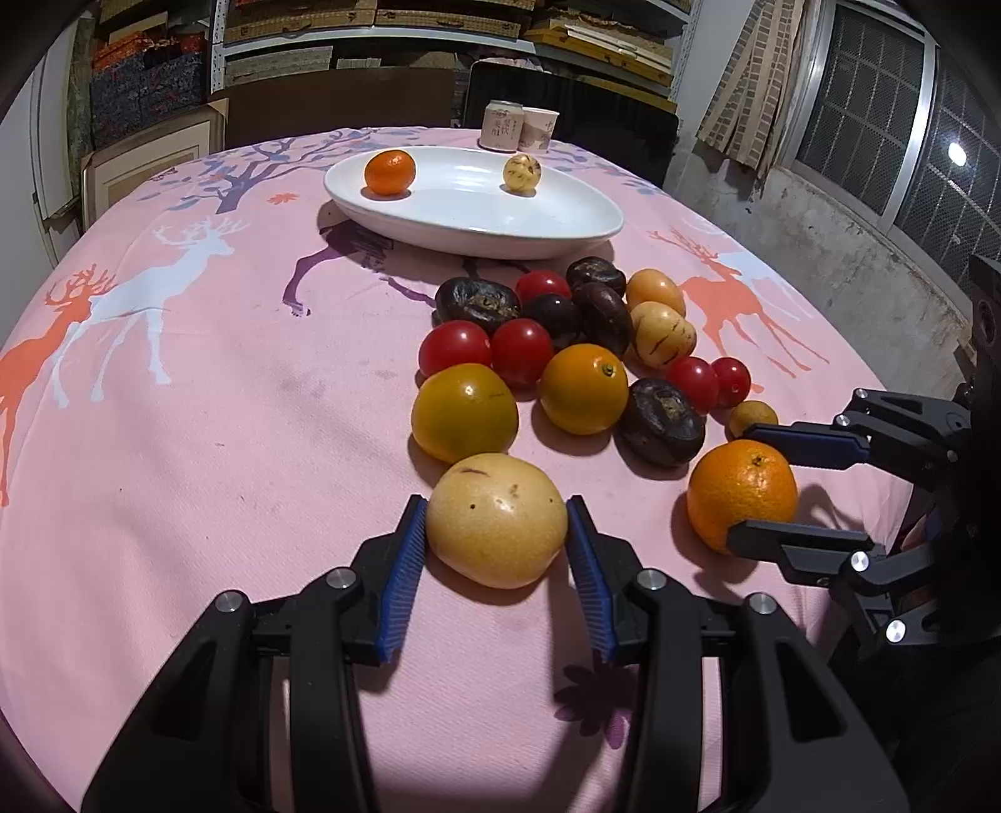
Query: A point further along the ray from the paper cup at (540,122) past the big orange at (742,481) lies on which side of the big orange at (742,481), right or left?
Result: right
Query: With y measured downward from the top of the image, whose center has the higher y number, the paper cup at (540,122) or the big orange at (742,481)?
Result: the big orange
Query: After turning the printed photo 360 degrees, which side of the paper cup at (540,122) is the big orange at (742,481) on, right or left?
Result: right
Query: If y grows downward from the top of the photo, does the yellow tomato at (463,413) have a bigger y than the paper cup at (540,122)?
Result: yes
